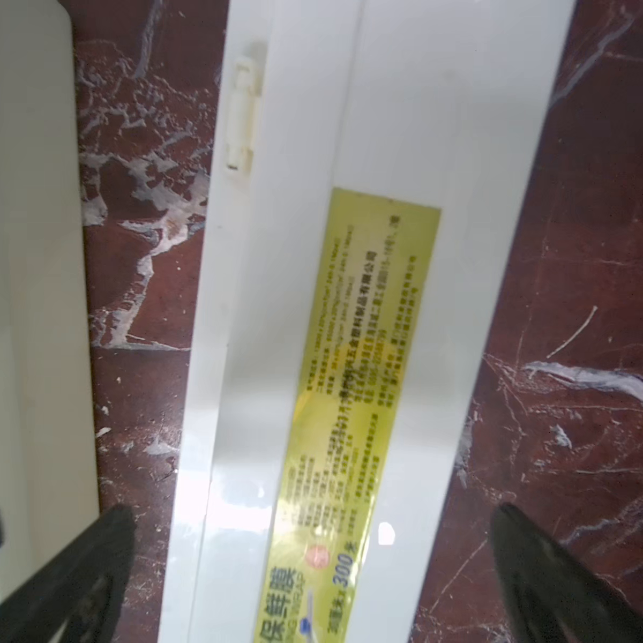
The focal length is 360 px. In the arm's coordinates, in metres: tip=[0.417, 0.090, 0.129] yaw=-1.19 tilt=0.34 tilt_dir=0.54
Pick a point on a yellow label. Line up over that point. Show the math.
Yellow label: pixel (380, 233)
Spot straight below the gripper: (315, 481)
Offset right in the image ≈ 0.018 m
Offset up in the image ≈ 0.071 m
Image right, in the arm's axes = (cos(yaw), sin(yaw)) = (cos(-1.19), sin(-1.19)) = (0.372, -0.928)
Image up, in the arm's axes = (-sin(yaw), cos(yaw)) = (0.928, 0.372)
Move = offset right · image right + offset up · image up = 0.018 · (0.372, -0.928) + 0.071 · (0.928, 0.372) = (0.073, 0.010) m
Target = tip + move = (0.417, 0.090) + (0.073, 0.010) = (0.490, 0.100) m
Distance to move = √(0.073² + 0.010²) = 0.074 m
Already lined up (within 0.02 m)? 0.074 ≥ 0.02, so no
